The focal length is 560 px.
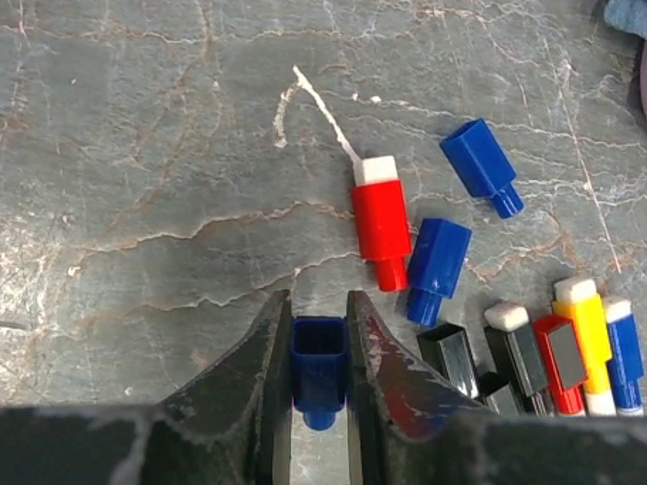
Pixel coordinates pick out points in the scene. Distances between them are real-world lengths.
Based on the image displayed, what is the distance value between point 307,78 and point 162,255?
68 millimetres

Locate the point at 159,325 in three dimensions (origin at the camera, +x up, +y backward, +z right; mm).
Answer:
(-23, -158, -47)

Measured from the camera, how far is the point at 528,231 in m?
0.195

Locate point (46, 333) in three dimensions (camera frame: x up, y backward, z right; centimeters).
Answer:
(-2.5, -14.9, -7.5)

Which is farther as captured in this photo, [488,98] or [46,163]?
[488,98]

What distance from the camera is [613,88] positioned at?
0.671 ft

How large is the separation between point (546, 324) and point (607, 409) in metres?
0.041

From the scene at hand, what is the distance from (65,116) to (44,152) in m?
0.011

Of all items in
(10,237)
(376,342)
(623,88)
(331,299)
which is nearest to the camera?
(376,342)

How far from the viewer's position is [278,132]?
16.6 centimetres

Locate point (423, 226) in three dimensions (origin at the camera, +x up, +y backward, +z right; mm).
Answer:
(5, -178, 32)

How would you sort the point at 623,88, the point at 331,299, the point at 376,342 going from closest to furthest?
the point at 376,342 < the point at 331,299 < the point at 623,88

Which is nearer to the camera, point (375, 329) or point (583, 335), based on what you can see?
point (375, 329)

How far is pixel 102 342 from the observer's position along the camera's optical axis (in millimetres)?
153

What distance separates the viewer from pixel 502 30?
189mm

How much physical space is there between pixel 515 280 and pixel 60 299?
0.145 m

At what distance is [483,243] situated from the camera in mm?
189

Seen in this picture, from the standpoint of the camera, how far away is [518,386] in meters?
0.183

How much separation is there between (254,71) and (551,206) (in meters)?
0.114

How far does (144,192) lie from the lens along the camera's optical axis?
0.155m

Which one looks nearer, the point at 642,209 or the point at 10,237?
the point at 10,237

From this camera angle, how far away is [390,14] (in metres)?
0.176

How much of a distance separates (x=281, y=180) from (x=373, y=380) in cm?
9.1
